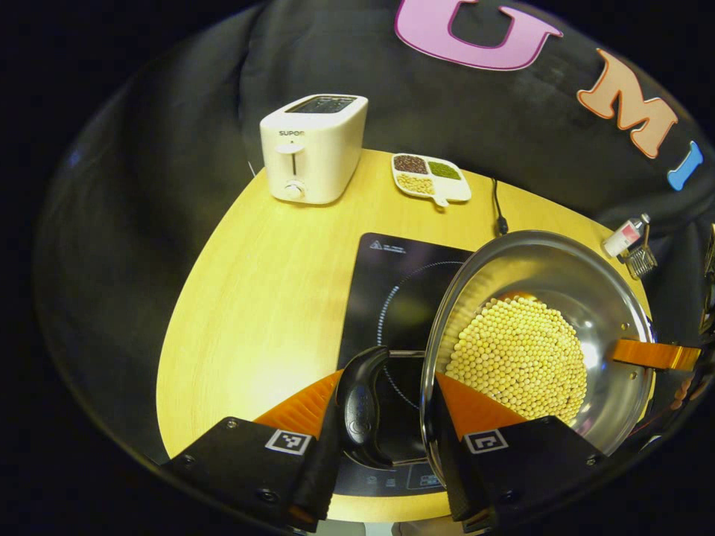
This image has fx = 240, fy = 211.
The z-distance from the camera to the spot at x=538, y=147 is 350 millimetres.
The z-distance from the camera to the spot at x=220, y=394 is 204 millimetres.
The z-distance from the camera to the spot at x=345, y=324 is 219 millimetres.
